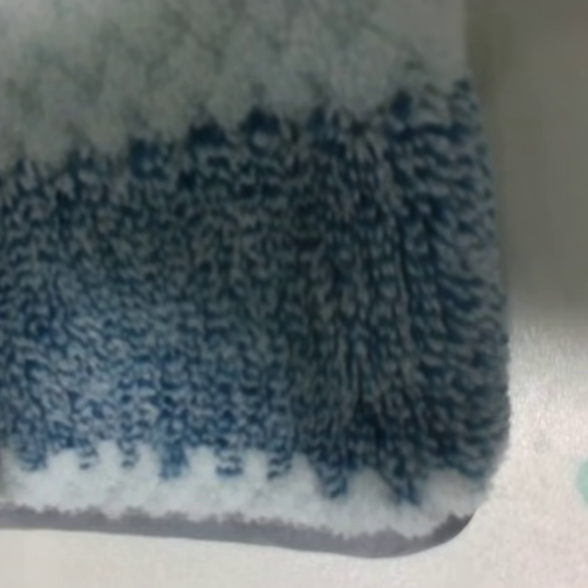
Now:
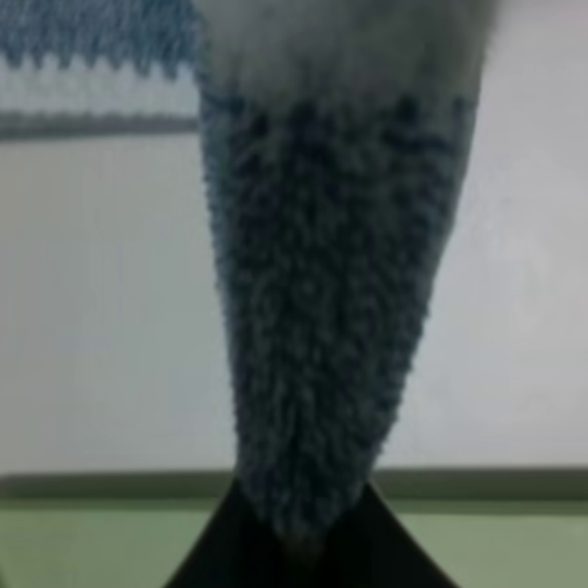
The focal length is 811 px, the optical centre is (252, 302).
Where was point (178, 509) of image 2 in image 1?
out of view
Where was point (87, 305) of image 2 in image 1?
out of view
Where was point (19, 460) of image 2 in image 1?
out of view
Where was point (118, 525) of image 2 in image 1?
out of view
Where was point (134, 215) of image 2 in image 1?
out of view
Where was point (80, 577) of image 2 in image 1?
out of view
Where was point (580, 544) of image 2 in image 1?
out of view
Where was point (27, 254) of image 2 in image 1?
out of view
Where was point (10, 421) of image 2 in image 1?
out of view
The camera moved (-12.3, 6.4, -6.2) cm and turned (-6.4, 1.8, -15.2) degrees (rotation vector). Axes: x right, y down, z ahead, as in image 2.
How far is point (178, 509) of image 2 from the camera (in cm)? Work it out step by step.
In image 1: out of view, so can't triangulate
Estimated depth ≈ 33.9 cm
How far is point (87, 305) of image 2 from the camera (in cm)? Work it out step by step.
In image 1: out of view, so can't triangulate
Estimated depth ≈ 29.9 cm
